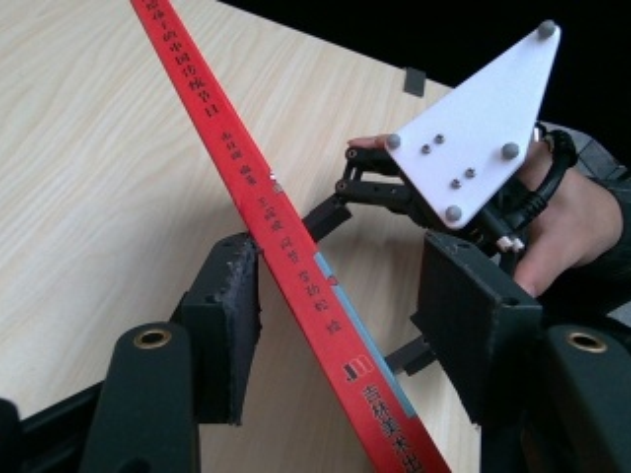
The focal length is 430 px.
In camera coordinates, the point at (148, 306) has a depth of 244mm.
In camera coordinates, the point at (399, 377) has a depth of 254mm.
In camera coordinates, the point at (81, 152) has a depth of 297mm.
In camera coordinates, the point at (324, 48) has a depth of 450mm.
